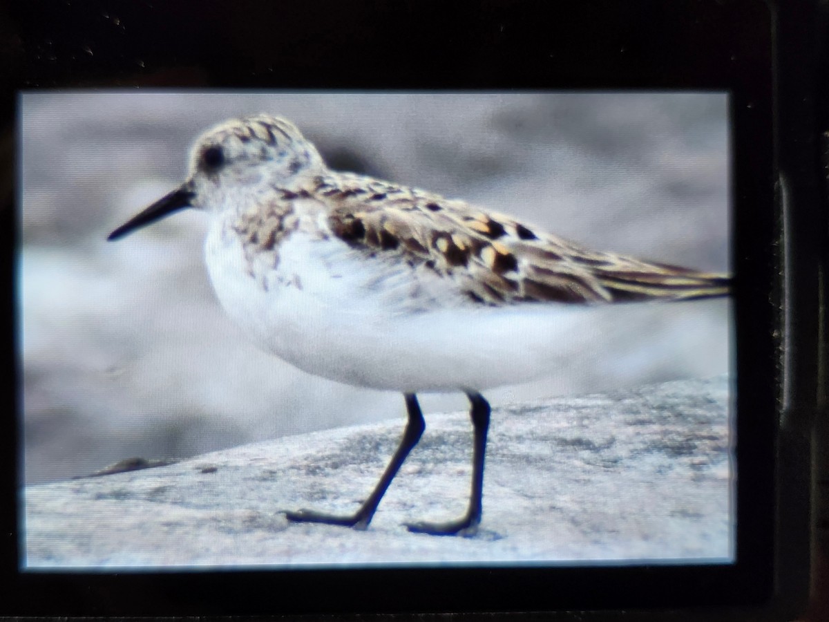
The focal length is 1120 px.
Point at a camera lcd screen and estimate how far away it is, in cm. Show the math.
Pixel: (376, 330)
Endpoints: (22, 335), (734, 330)
Span in pixels = sqrt((734 - 22)^2 + (335 - 330)^2) = 712 px
True span ≈ 6.4 cm
Distance = focal length * true span / span in pixels = 1120 * 6.4 / 712 = 10.1 cm
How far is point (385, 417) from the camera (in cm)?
10.2
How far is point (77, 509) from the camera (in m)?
0.10
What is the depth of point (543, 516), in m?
0.10
